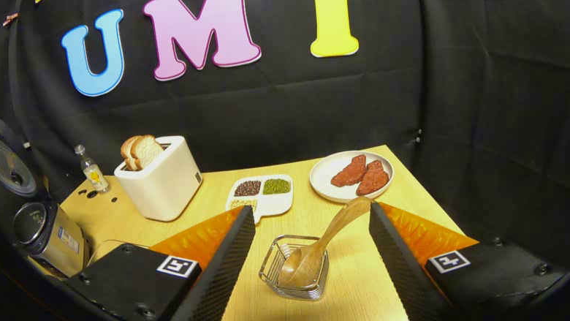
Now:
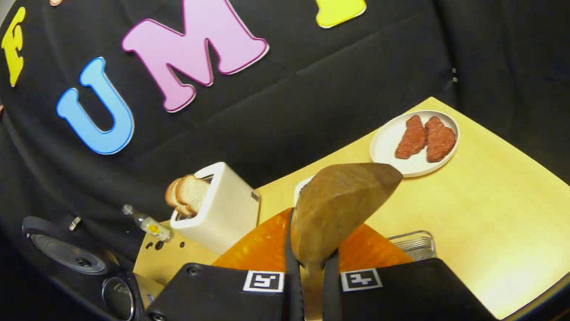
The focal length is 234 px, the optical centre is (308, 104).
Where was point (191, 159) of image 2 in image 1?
[155, 126]
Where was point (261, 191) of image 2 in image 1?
[205, 175]
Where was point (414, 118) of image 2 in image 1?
[361, 156]
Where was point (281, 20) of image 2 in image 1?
[280, 36]
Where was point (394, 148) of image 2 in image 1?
[333, 175]
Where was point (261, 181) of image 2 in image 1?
[208, 167]
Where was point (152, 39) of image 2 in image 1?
[169, 12]
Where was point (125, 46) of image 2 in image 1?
[145, 9]
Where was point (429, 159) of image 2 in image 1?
[358, 192]
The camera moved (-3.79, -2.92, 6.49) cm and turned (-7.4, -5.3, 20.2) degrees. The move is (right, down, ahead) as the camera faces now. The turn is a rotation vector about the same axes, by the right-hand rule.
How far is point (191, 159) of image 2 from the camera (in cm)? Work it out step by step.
Same point in image 1: (155, 126)
Lens distortion: too large to triangulate
Depth ≈ 63.2 cm
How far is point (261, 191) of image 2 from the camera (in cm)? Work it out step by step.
Same point in image 1: (205, 175)
Lens distortion: too large to triangulate
Depth ≈ 59.8 cm
